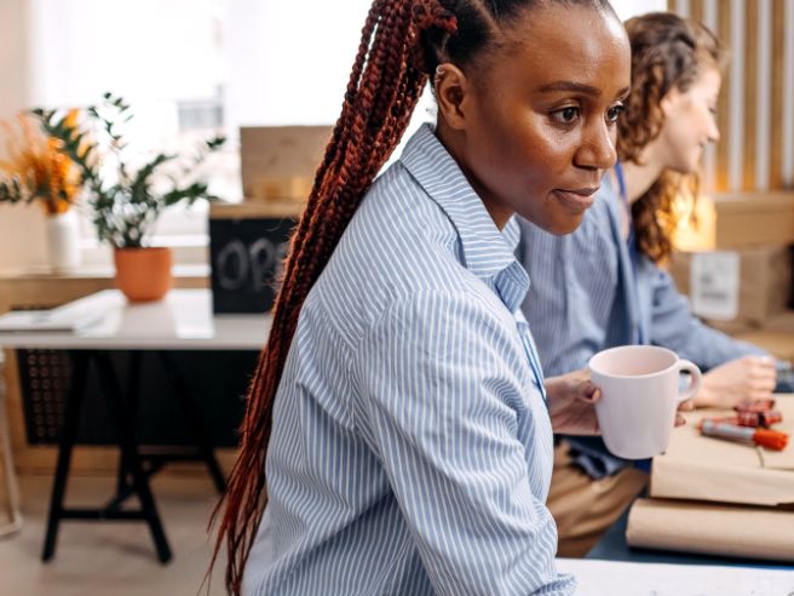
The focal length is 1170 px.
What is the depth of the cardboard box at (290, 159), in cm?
371.5
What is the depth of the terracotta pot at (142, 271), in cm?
396.5
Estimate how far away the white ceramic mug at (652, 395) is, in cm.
136.2
